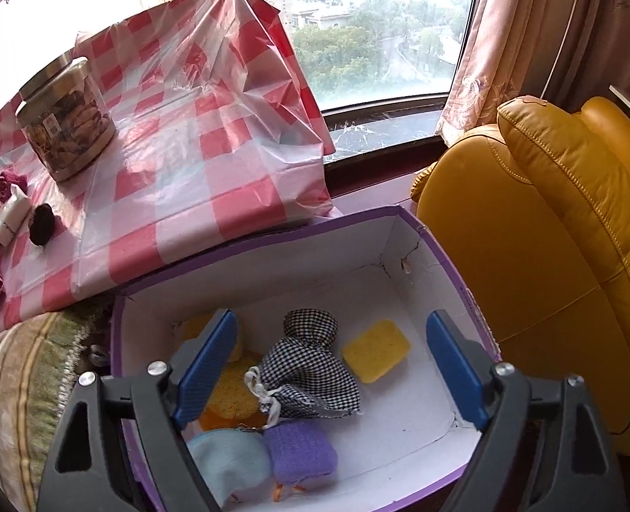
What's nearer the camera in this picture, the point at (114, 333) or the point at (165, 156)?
point at (114, 333)
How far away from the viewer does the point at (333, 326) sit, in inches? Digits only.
11.2
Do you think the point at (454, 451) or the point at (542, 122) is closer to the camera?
point at (454, 451)
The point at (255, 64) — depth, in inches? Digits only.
10.2
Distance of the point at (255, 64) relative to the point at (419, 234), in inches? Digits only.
10.4
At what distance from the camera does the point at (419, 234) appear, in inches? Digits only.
9.8
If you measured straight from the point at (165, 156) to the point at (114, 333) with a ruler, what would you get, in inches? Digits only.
7.7
